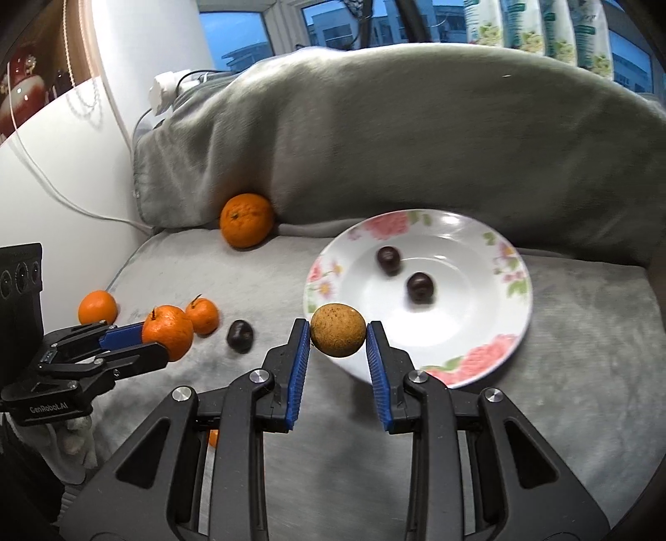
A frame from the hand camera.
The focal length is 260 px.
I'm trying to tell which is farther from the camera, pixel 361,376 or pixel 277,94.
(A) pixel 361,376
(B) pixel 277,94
B
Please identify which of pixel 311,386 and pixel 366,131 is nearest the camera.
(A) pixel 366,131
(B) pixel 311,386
B
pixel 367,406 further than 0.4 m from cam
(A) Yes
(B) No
B
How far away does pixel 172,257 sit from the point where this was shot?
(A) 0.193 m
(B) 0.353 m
B
